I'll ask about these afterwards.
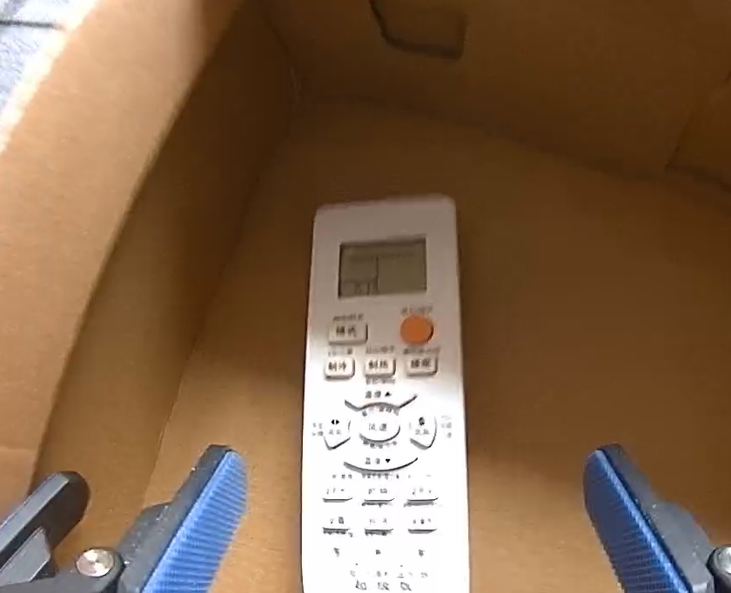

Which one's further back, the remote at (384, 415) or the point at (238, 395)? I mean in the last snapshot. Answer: The point at (238, 395) is the more distant one.
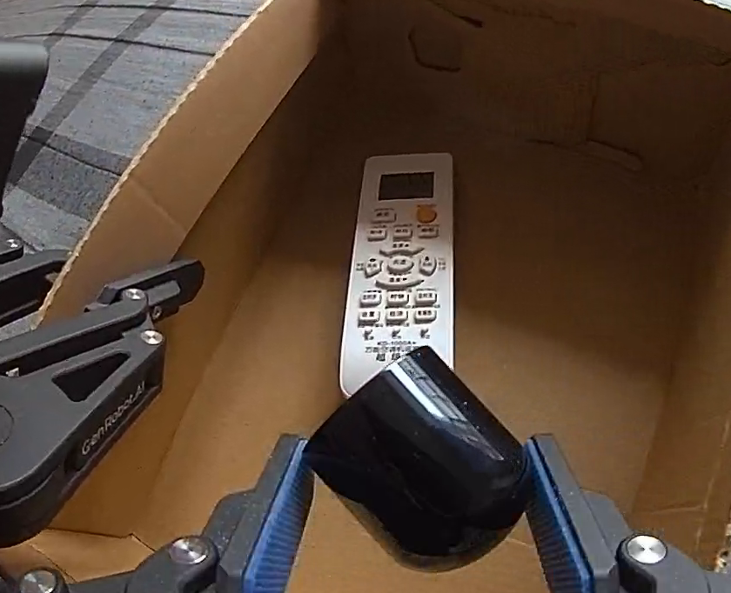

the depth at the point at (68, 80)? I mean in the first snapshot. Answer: I'd say 11.3 cm.
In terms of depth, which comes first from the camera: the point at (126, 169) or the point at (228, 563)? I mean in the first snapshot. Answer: That would be the point at (126, 169).
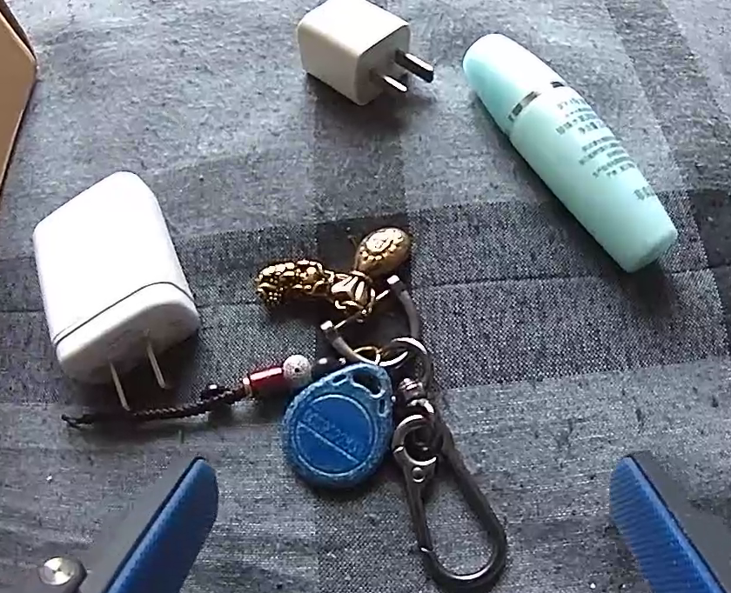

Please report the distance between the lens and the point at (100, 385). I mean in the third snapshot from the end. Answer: 15.6 cm, roughly.
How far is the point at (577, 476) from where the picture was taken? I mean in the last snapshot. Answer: About 12.0 cm.
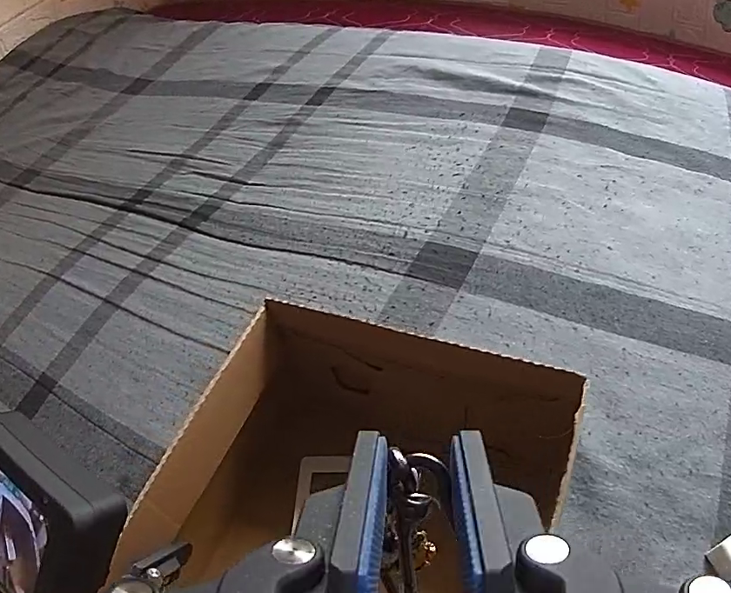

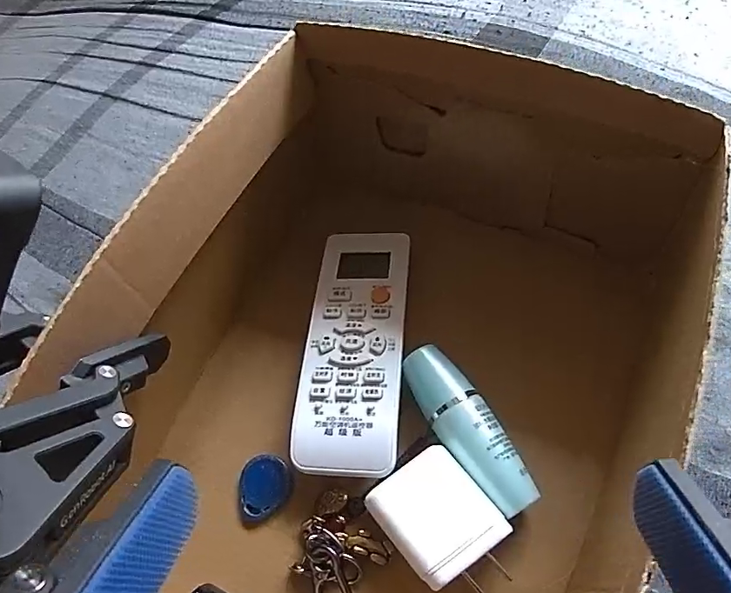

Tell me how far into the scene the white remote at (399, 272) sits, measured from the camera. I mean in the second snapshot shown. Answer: Estimated at 24.0 cm.
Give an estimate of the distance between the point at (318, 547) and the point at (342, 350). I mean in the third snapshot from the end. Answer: Just about 5.1 cm.
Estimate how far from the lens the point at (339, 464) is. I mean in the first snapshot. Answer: I'd estimate 15.0 cm.
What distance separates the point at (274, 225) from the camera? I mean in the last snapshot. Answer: It's 30.0 cm away.
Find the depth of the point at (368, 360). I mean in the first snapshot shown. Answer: 15.8 cm, roughly.
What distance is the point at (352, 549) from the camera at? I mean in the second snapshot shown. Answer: About 21.3 cm from the camera.
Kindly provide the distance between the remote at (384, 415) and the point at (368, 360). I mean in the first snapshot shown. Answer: 1.7 cm or so.
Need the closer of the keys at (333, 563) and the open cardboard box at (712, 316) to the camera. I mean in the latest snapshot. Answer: The nearer one is the open cardboard box.
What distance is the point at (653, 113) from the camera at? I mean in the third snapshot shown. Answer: Looks like 15.6 cm.
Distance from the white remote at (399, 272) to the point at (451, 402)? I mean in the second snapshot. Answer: It comes to 13.7 cm.
